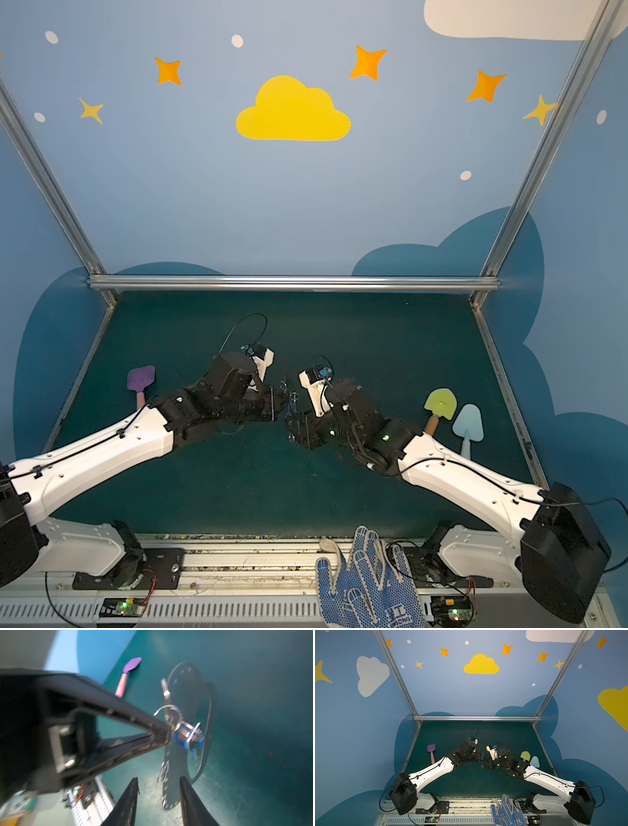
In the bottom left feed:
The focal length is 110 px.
viewer distance to the spot at pixel (135, 650) (mm) = 529
farther target (the spot at pixel (186, 796), the spot at pixel (280, 753)) = spot at pixel (280, 753)
Euclidean distance the spot at pixel (127, 798) to the spot at pixel (186, 796) (mm) = 39
the spot at pixel (127, 798) distance from lens (mm) = 69
the spot at pixel (149, 656) distance to camera (mm) = 454
the spot at pixel (141, 784) z-depth (mm) = 275
the spot at pixel (141, 784) distance from the spot at pixel (280, 753) (mm) = 276
